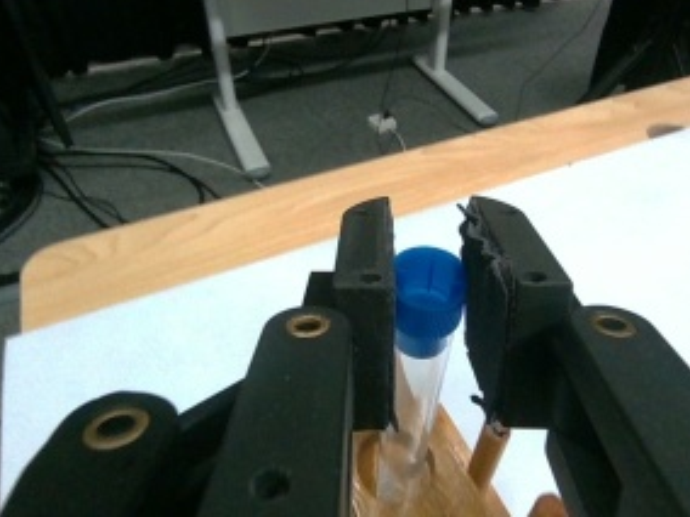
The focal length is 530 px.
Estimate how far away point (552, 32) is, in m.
2.276
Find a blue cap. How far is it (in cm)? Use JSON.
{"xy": [431, 273], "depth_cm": 9.6}
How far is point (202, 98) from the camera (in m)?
1.772
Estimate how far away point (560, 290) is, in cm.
7.5
